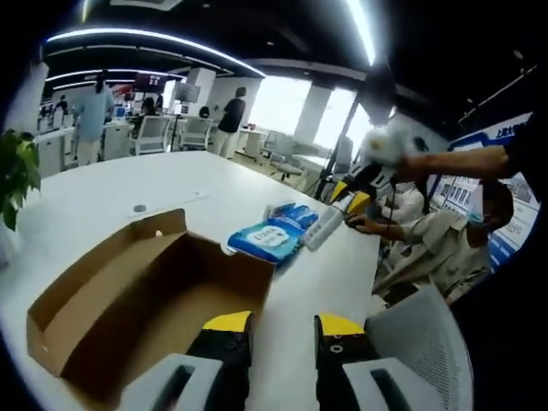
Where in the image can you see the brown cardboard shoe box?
[92, 302]

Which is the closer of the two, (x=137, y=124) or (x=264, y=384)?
(x=264, y=384)

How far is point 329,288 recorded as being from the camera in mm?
376

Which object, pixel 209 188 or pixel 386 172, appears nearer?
pixel 386 172

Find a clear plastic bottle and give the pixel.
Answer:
(323, 226)

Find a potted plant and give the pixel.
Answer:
(8, 174)

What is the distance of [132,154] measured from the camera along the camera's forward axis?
1.971m

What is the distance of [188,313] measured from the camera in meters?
0.237

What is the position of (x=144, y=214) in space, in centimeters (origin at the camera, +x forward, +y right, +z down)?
(42.4, -33.7, 1.5)

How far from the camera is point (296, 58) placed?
10.845ft

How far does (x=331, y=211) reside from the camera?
0.307m

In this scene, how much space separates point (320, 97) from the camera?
3.925 meters

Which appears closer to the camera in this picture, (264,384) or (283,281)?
(264,384)

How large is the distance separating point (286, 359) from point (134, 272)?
0.777ft

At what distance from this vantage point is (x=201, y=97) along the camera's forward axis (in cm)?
456.9

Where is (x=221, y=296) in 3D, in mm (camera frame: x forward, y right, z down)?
(286, -89, 148)

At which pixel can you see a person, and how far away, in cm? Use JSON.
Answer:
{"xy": [432, 247], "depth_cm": 66.9}

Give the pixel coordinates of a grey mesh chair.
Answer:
(423,353)

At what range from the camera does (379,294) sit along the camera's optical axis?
894 mm

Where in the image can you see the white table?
(102, 202)

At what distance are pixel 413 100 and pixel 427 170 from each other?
4.155 m

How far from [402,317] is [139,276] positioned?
41.6 cm

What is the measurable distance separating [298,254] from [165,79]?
10.717 ft
